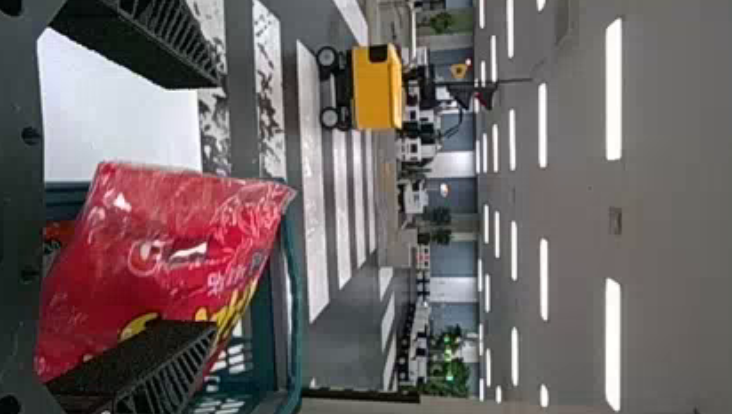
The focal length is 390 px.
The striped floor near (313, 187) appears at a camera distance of 327 centimeters.
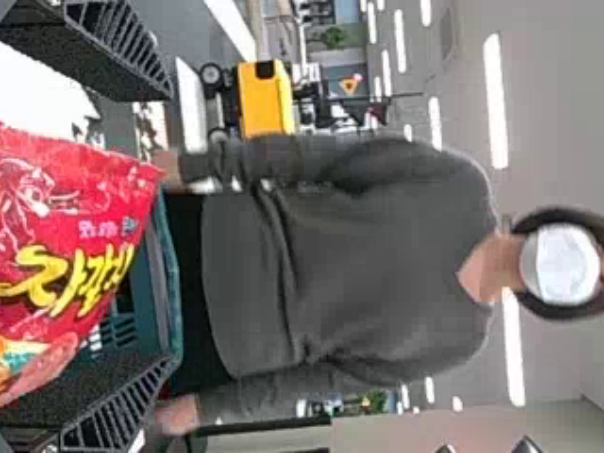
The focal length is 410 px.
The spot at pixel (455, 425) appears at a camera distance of 270 centimeters.
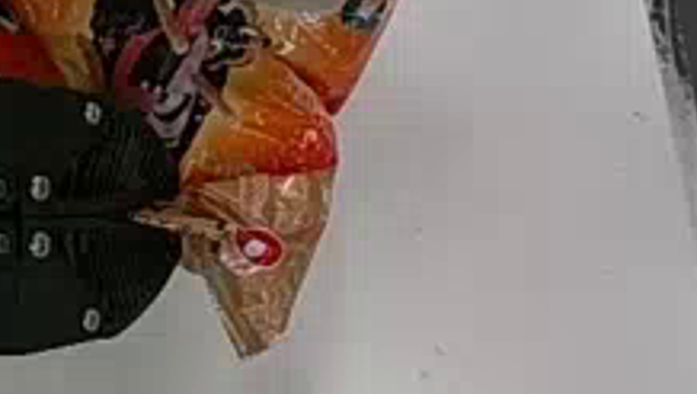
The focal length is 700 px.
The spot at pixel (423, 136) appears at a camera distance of 31 centimeters.
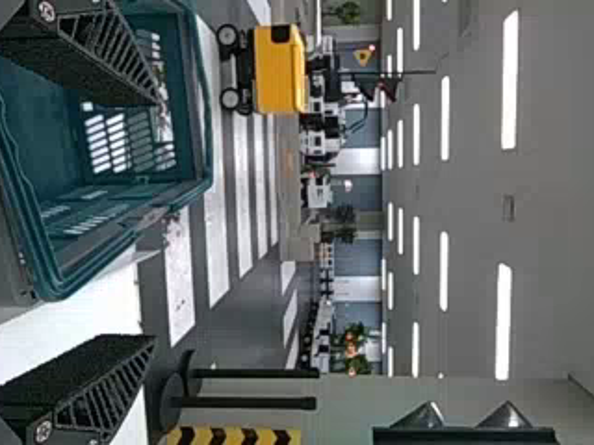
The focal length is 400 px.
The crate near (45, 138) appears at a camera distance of 42 centimeters.
